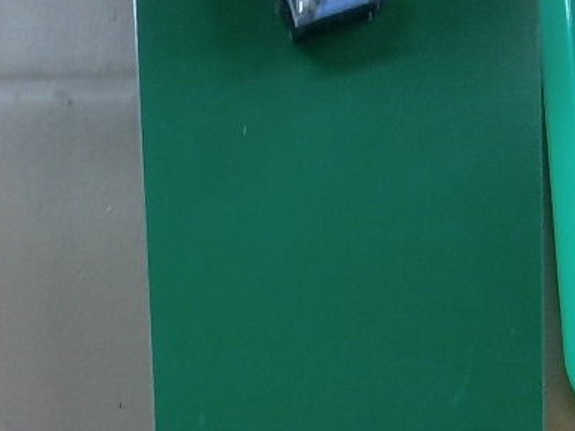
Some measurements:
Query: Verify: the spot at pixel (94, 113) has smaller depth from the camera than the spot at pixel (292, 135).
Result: no
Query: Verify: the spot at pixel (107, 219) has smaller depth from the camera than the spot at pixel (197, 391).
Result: no
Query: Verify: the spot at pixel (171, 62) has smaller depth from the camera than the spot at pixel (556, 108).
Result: yes
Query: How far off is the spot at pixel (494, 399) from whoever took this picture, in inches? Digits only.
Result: 10.3
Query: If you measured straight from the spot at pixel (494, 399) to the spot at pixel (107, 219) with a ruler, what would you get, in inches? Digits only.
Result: 7.5
